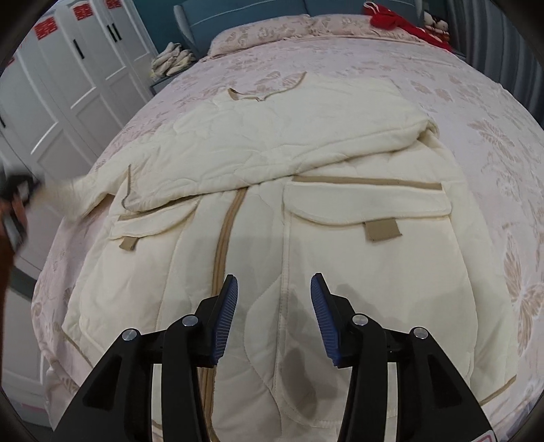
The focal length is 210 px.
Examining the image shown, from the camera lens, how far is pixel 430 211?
146 mm

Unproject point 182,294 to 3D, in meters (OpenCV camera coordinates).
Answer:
(-0.079, 0.057, 0.165)

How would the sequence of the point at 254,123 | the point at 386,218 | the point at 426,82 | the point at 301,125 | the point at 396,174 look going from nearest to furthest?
the point at 386,218 → the point at 396,174 → the point at 301,125 → the point at 254,123 → the point at 426,82

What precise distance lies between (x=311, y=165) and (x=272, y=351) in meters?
0.177

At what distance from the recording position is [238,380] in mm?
119

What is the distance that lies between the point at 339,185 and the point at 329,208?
0.030 meters

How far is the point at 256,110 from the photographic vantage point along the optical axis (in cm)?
32.5

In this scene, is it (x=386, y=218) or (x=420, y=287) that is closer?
(x=420, y=287)

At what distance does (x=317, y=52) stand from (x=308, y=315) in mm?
853

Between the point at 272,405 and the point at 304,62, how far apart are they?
2.509ft

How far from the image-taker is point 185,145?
12.30 inches

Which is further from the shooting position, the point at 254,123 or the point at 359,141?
the point at 254,123

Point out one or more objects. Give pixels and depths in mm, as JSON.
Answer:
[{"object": "cream quilted coat", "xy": [272, 211], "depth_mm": 191}]

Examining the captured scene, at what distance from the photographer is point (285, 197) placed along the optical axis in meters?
0.195

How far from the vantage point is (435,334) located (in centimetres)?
9.8

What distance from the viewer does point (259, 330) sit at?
13.6 centimetres

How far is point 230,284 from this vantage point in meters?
0.109

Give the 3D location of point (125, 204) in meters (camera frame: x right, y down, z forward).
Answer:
(-0.228, -0.038, 0.267)
